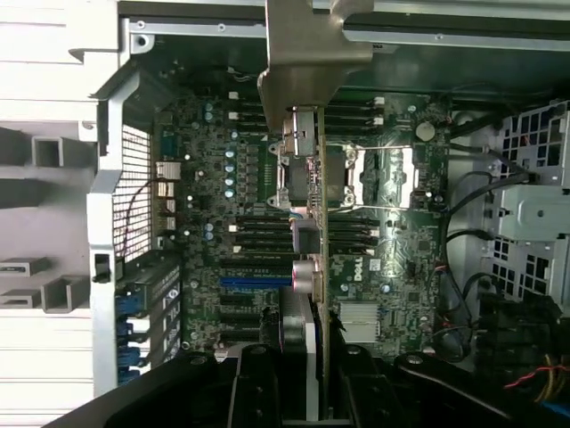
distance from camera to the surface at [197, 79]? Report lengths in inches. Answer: 13.5
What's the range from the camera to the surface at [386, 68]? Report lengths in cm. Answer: 29.4
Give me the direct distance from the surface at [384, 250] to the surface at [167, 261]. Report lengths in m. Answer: 0.227
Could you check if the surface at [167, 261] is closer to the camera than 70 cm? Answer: yes
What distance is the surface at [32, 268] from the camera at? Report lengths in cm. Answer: 37.2
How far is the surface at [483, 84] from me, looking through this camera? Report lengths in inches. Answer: 12.8
